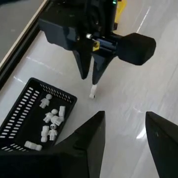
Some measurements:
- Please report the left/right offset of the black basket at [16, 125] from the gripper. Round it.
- left 22cm
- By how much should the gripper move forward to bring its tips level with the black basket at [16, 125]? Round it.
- about 20cm
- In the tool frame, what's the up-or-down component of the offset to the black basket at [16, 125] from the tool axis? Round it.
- down 13cm
